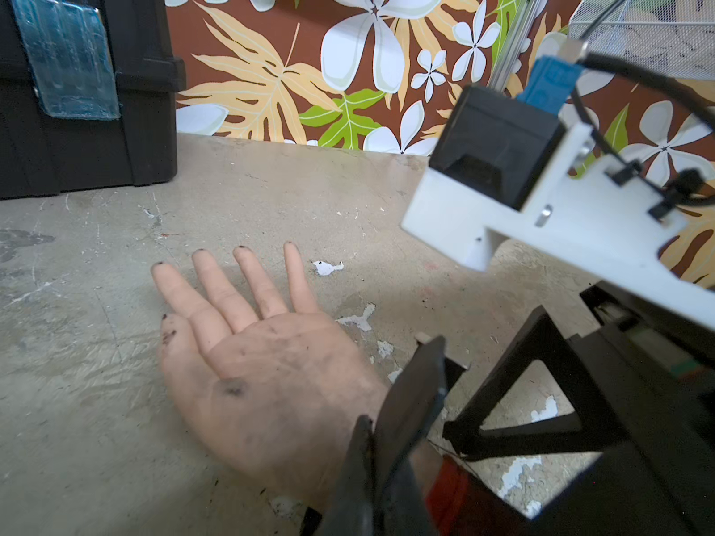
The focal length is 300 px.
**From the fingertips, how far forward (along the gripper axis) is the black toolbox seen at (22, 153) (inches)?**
7.1 inches

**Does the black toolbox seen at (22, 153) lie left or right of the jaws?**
Left

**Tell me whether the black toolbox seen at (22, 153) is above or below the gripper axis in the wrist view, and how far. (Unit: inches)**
Up: 2.1 inches

